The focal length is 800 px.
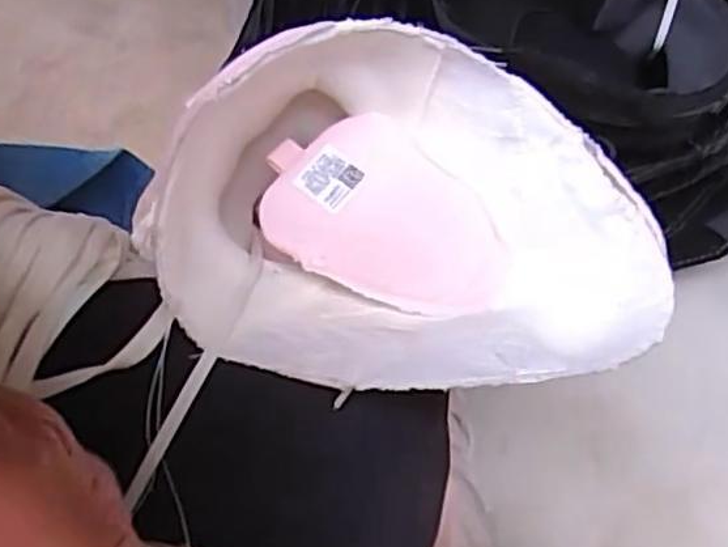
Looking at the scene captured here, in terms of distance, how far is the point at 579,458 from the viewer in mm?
682

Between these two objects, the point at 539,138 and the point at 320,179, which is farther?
the point at 320,179

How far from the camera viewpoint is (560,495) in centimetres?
67.0

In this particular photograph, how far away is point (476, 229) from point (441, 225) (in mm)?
16

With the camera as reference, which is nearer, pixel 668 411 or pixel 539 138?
pixel 539 138

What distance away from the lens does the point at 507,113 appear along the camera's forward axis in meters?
0.336

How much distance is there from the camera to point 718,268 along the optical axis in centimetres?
74.0

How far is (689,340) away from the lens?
0.704 metres

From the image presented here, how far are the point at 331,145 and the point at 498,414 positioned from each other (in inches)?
16.14

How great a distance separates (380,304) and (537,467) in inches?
15.89

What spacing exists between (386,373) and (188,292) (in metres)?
0.092

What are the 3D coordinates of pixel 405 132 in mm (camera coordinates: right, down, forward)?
(20, -65, 364)

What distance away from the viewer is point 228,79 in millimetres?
314

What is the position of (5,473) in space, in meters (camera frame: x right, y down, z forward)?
(-0.085, 0.047, 0.200)

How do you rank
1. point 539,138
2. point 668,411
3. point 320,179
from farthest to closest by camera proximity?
point 668,411 > point 320,179 > point 539,138

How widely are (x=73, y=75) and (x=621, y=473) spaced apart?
0.786 metres

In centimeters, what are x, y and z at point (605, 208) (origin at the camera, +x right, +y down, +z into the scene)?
(9.7, -2.6, 31.4)

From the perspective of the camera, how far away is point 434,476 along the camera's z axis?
0.323 metres

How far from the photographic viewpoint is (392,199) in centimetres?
35.5

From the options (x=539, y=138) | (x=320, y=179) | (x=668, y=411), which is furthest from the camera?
(x=668, y=411)

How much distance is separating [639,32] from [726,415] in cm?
33.1

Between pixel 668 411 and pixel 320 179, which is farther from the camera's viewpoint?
pixel 668 411

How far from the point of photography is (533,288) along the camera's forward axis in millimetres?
320
